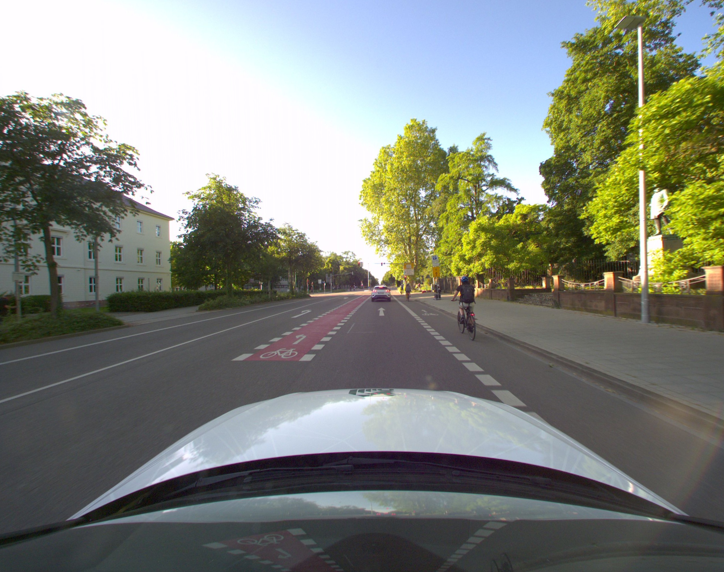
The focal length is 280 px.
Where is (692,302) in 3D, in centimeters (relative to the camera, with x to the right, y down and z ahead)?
(846, 42, 686)

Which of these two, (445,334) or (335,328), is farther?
(335,328)

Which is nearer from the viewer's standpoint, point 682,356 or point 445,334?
point 682,356

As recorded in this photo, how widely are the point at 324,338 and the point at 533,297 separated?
13575 mm

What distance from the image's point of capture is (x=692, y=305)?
22.6 ft

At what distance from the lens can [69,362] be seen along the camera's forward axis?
20.7 ft

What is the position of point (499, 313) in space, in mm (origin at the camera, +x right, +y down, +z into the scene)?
(5864, 1165, 11578)

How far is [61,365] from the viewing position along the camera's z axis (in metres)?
6.00

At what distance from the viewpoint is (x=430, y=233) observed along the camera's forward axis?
46002 mm

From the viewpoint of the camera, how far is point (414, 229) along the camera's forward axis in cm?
4494

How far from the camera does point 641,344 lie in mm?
5553

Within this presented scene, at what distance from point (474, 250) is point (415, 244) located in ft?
102

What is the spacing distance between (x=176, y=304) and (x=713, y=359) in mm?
31405

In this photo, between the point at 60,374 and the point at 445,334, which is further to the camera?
the point at 445,334

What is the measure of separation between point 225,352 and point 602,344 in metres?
8.40

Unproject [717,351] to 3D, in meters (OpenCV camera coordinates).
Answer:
(6.29, 1.15, 4.74)

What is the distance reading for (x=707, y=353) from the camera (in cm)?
466

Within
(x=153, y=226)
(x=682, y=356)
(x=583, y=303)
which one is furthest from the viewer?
(x=153, y=226)

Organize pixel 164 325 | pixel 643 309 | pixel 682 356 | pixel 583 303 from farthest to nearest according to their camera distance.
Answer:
pixel 164 325
pixel 583 303
pixel 643 309
pixel 682 356

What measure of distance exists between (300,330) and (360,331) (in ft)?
7.02

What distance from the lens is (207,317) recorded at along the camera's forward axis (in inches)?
648

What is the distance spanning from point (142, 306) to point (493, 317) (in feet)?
85.6

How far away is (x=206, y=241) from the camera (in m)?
22.5
